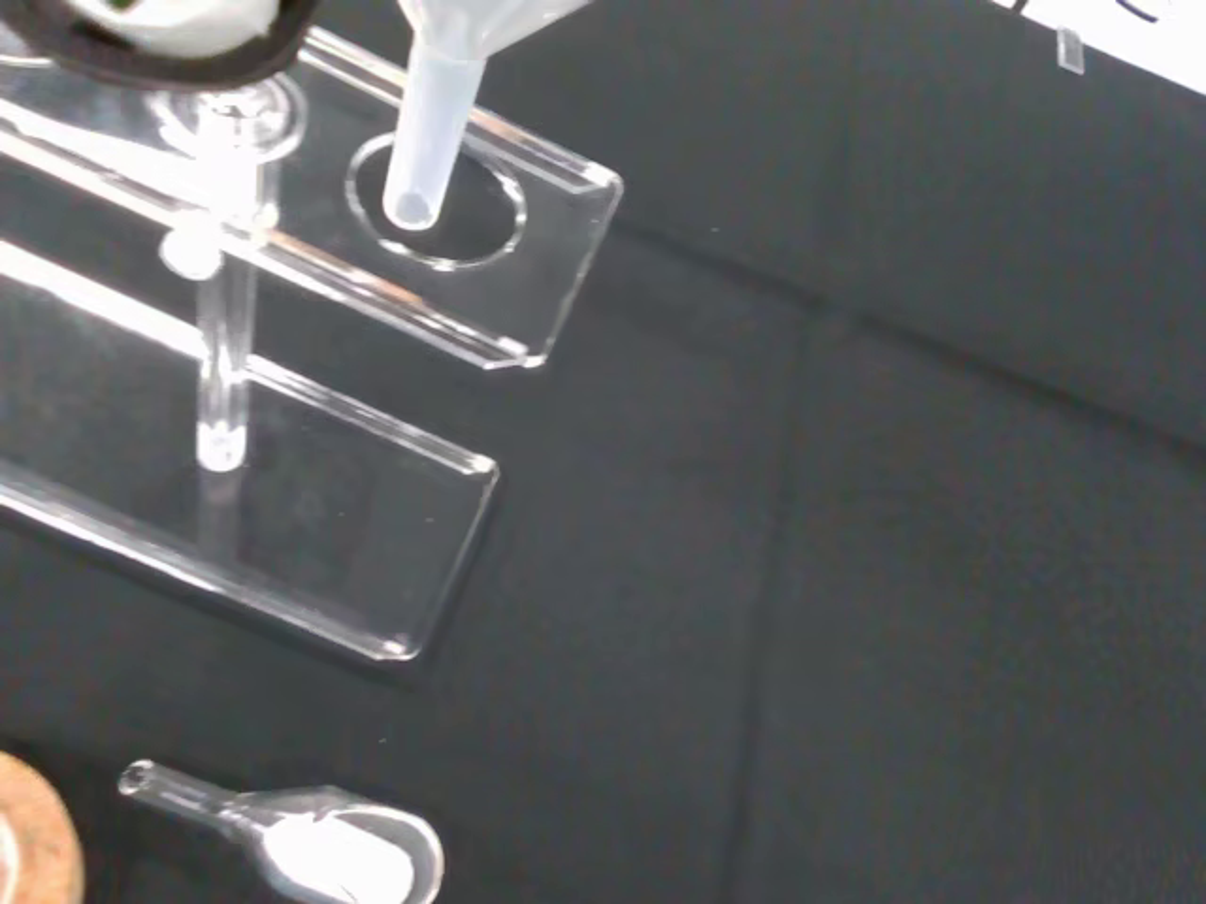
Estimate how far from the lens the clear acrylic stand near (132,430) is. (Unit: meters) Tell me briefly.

0.445 metres or so.

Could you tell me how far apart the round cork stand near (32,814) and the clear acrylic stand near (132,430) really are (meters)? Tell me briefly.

Around 0.155 metres, point to point.

